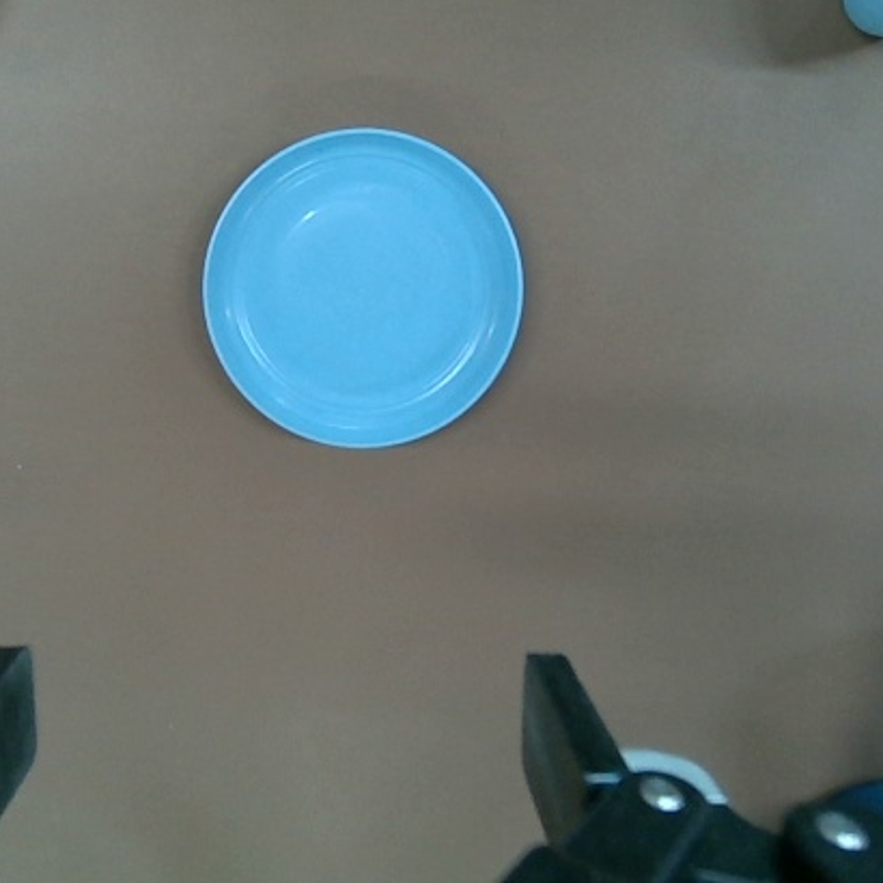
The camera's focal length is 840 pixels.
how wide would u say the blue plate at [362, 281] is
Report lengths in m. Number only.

0.199

